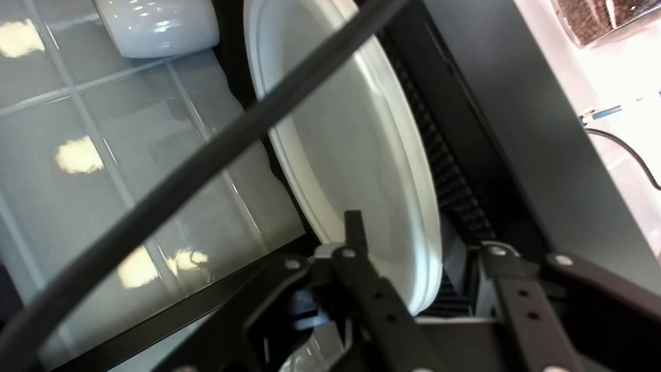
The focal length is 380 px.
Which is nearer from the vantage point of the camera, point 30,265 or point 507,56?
point 507,56

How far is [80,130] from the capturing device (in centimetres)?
41.3

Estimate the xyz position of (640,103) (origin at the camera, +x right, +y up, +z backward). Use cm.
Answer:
(40.2, 11.1, -49.6)

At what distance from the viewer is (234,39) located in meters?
0.387

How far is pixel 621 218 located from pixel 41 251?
47.7cm

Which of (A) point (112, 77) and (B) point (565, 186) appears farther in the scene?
(A) point (112, 77)

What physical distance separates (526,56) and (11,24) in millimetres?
515

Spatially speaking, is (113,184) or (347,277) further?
(113,184)

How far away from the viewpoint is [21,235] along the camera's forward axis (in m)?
0.383

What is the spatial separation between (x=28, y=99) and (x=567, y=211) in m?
0.501

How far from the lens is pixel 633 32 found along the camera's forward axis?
55.0cm

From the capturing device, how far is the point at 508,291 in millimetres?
97

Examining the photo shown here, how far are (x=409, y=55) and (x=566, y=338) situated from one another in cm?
12.6

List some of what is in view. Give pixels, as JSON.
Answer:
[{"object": "white plates", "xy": [346, 139]}]

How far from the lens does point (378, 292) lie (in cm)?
9.7

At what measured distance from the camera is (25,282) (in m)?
0.377

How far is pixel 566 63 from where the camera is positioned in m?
0.638

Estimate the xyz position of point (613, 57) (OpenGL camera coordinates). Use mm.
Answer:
(487, 228, -659)
